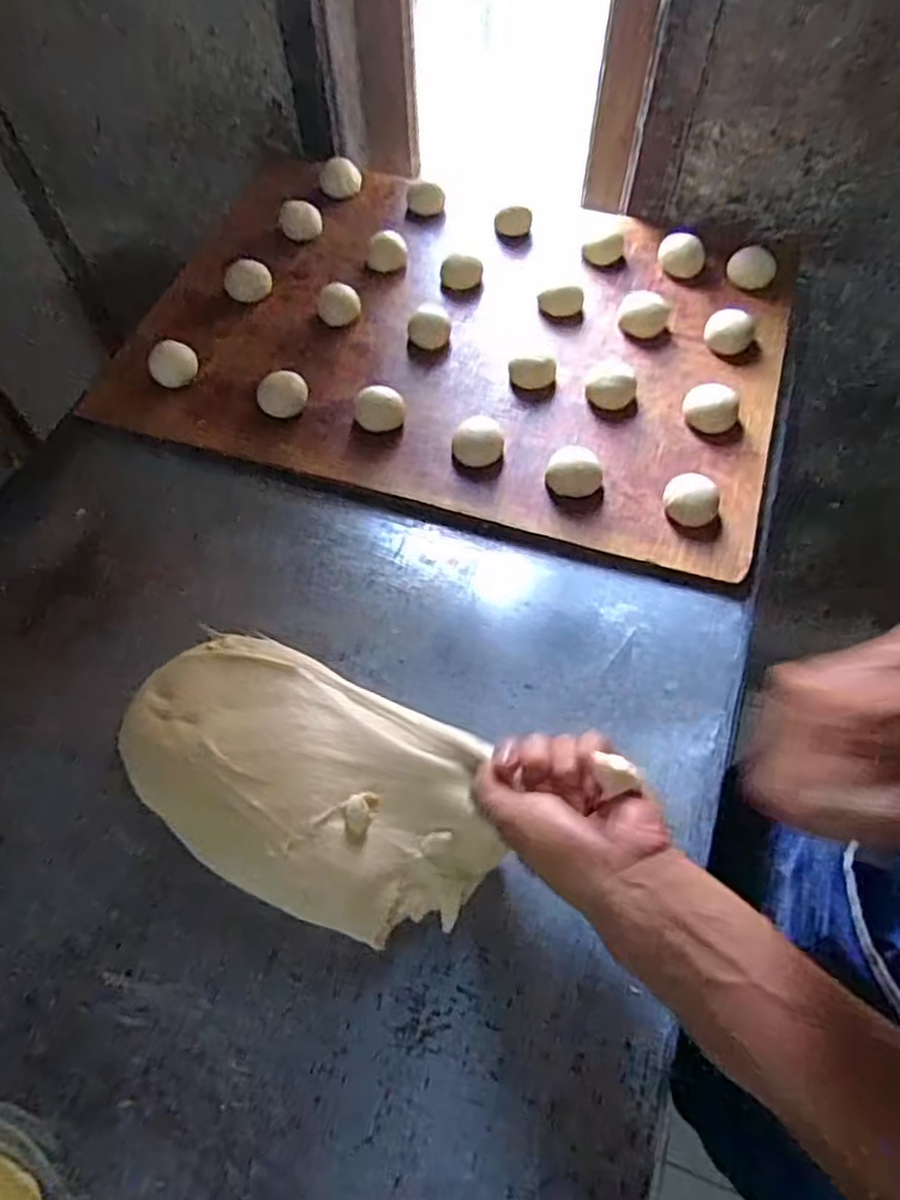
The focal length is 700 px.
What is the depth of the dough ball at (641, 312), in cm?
66.4
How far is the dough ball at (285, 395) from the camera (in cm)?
63.2
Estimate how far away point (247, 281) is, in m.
0.695
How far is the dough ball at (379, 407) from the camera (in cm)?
61.7
